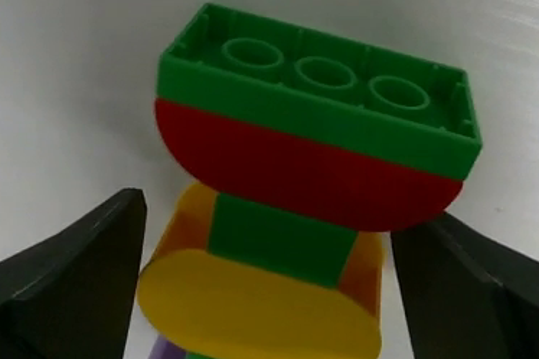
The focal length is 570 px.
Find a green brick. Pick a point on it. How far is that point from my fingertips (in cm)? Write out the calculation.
Where the fingertips would meet: pixel (266, 199), depth ~ 14.9 cm
Green brick: pixel (264, 72), depth ~ 10.0 cm
Forward = object depth - fingertip depth = 10.0 - 14.9 = -4.9 cm
Right of the fingertips ~ 0.1 cm
Down from the fingertips ~ -2.9 cm
Straight-line distance = sqrt(forward**2 + right**2 + down**2) = sqrt((-4.9)**2 + 0.1**2 + (-2.9)**2) = 5.7 cm
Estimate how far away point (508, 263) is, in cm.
9.3
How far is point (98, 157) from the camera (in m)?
0.163
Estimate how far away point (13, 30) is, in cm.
14.6
